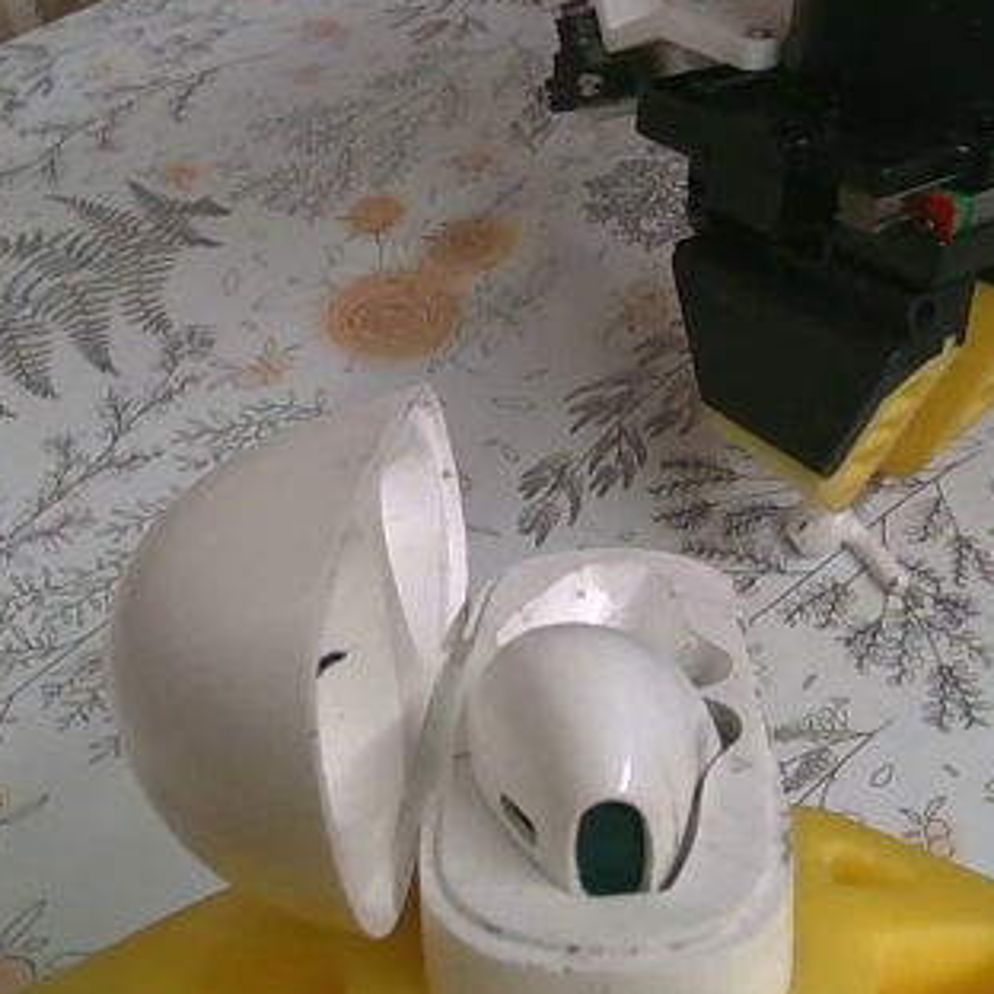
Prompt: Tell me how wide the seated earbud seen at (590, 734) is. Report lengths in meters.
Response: 0.015

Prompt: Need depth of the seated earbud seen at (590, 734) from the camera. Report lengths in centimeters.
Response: 6.9

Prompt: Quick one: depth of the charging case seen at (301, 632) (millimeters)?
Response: 69

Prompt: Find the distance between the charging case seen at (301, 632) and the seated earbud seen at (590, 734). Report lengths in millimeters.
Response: 17

